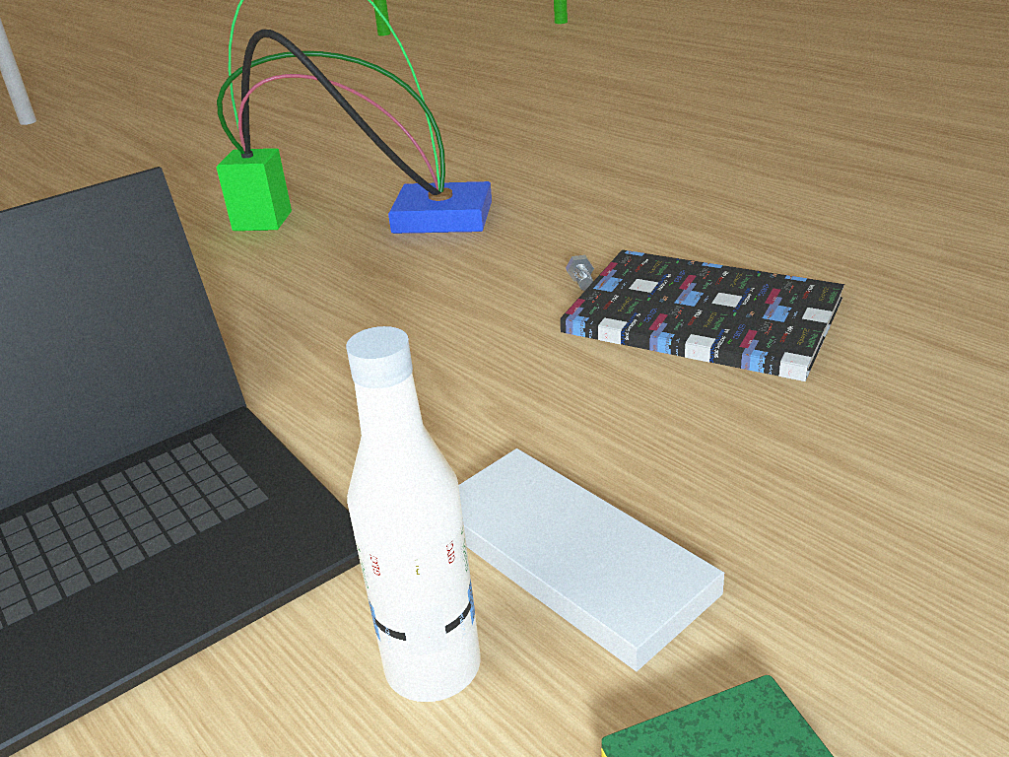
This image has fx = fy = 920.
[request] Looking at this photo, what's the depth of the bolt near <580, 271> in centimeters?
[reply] about 95.4 cm
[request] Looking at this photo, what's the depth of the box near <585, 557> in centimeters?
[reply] about 60.8 cm
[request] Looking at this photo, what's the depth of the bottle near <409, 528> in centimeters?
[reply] about 47.3 cm
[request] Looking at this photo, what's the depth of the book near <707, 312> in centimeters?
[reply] about 87.3 cm
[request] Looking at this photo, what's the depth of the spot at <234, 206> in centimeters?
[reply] about 113.5 cm
